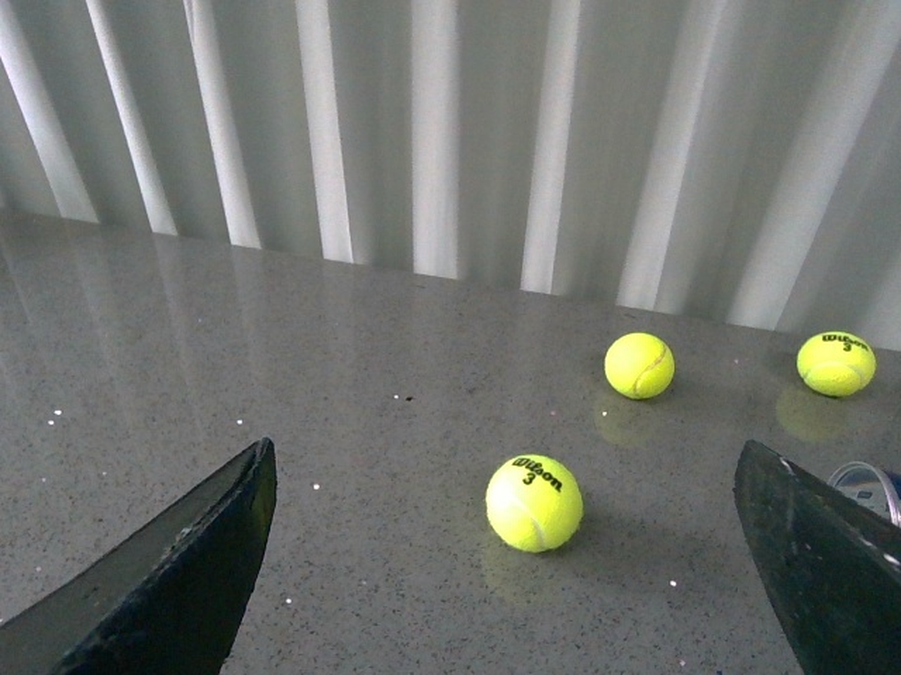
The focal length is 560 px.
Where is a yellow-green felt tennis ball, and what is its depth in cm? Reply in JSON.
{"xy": [532, 498], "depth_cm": 37.7}
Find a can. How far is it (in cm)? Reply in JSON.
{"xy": [870, 485], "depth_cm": 37.7}
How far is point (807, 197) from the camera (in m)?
0.612
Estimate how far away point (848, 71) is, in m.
0.543
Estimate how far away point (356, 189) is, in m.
0.747
